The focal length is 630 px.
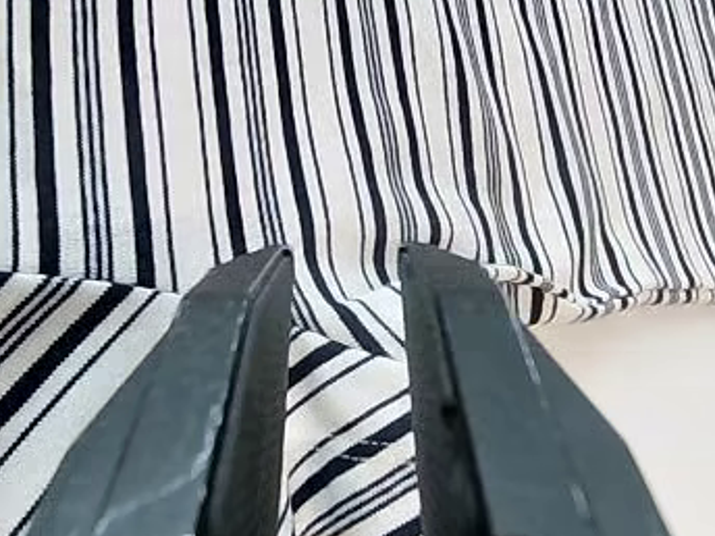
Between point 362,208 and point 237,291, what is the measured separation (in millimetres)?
91

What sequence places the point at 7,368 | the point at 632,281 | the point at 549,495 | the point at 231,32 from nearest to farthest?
the point at 549,495 → the point at 7,368 → the point at 231,32 → the point at 632,281

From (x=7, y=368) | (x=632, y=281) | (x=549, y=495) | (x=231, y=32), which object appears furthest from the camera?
(x=632, y=281)

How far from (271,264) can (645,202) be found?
0.191 metres

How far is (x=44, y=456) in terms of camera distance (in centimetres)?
11.7

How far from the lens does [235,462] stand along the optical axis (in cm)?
6.3

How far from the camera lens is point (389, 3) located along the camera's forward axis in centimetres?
19.0

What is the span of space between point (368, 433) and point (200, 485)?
85 millimetres

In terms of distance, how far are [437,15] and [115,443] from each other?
177mm

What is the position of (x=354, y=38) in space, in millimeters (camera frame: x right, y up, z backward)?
(-1, 67, -180)

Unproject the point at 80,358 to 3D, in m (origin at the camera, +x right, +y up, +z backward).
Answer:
(-0.053, -0.017, -0.123)

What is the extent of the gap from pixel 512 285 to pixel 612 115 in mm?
95

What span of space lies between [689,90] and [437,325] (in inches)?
9.85

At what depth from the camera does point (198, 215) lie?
0.144 m

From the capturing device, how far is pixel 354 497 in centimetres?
13.7

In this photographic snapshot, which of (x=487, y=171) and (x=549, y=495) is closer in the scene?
(x=549, y=495)

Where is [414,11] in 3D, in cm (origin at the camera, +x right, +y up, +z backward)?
(1.8, 8.2, -19.5)

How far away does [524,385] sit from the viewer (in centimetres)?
6.7

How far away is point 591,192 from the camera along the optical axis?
22.0 centimetres

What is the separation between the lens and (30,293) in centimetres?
12.1

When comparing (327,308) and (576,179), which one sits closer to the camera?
(327,308)

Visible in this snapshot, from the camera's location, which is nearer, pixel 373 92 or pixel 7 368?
pixel 7 368

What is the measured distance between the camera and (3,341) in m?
0.117
